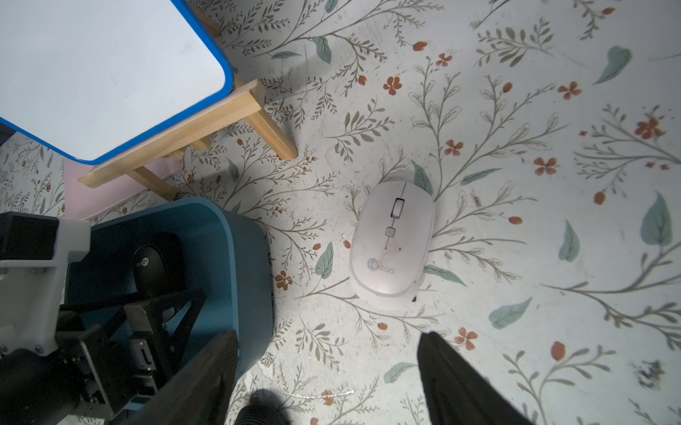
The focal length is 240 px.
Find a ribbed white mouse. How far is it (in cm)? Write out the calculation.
Location: (388, 251)
Endpoints: (353, 236), (427, 252)
Apparent size = √((427 - 353)² + (252 - 236)²) = 76 px
Real size ≈ 5.8 cm
Distance from the camera = focal length × real size / apparent size = 240 × 5.8 / 76 = 18.3 cm
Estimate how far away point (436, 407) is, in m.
0.082
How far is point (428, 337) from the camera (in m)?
0.089
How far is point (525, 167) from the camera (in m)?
0.181
